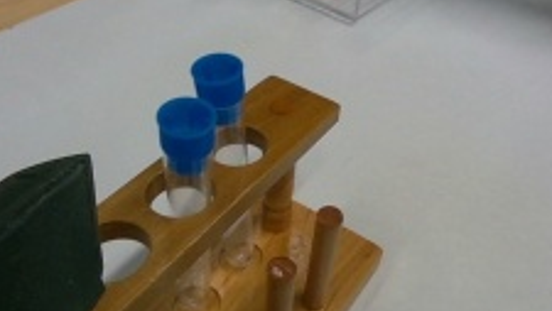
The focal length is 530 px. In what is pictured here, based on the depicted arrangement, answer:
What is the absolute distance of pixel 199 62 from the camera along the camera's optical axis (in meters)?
0.170

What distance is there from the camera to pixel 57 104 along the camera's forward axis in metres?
0.347

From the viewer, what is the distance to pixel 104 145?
1.046 ft

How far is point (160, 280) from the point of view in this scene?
6.08 inches

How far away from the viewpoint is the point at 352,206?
0.289m

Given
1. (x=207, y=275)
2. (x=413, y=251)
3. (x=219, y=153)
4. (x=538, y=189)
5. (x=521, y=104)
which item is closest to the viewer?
(x=219, y=153)

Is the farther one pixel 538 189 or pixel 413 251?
pixel 538 189

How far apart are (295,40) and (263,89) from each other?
0.206 m

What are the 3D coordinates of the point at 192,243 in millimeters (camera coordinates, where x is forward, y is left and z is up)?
(162, 25, -27)

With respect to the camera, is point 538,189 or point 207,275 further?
point 538,189

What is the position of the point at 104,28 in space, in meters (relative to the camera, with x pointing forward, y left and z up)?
(0.418, 0.132, 0.098)

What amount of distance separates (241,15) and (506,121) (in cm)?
22.5

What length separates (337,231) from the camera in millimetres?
192

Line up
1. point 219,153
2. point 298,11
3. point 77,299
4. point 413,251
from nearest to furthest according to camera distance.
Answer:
point 77,299
point 219,153
point 413,251
point 298,11

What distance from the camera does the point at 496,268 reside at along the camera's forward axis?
0.261 meters

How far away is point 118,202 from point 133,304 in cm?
3.8

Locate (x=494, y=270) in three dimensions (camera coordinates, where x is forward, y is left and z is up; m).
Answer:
(0.260, -0.109, -0.058)

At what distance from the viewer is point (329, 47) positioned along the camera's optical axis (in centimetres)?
41.1

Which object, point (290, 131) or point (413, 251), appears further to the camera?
point (413, 251)

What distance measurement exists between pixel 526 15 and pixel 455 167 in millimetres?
230

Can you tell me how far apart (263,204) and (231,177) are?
6.7 cm

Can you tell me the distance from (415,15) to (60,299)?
16.93 inches

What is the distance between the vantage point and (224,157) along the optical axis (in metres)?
0.185
